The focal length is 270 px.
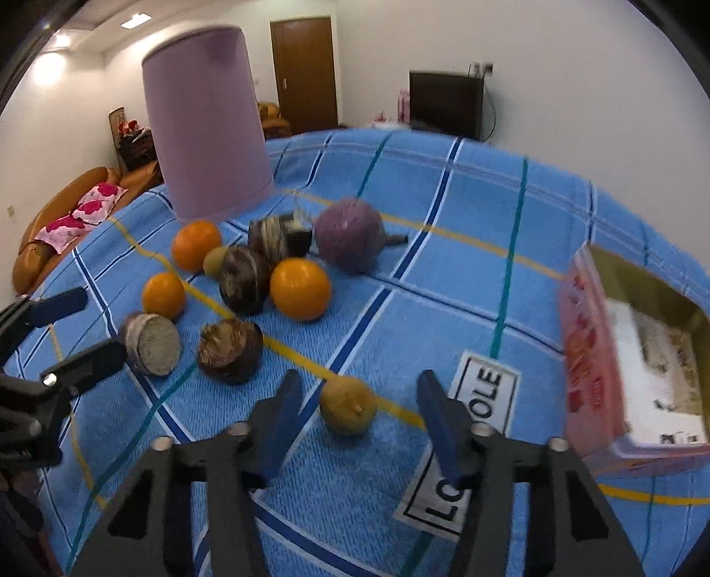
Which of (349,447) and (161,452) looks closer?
(161,452)

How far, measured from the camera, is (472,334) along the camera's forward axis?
0.152 metres

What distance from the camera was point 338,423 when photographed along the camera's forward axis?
10.8cm

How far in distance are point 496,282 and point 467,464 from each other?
152 mm

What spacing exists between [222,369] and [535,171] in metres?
0.313

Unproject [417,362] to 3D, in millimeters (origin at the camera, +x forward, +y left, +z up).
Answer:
(141, -32, -30)

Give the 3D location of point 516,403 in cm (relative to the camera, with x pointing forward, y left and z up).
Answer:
(11.9, -8.3, -5.1)

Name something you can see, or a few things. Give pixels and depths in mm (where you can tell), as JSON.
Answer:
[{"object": "purple bulb", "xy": [349, 233], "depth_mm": 163}, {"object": "open pink tin", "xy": [621, 355]}, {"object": "blue checked tablecloth", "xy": [443, 248], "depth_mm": 211}, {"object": "lone yellow-brown fruit", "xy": [349, 410], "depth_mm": 108}]

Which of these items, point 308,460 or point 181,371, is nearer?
point 308,460

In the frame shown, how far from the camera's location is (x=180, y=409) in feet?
0.402

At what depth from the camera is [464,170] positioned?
0.765 feet

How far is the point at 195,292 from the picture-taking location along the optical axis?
0.621ft

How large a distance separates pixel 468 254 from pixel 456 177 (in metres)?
0.090

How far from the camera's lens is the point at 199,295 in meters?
0.186

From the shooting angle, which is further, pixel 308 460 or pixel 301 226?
pixel 301 226

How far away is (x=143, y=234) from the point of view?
26.5cm

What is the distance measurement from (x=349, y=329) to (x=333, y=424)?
62 millimetres

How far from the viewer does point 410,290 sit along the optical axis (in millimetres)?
180
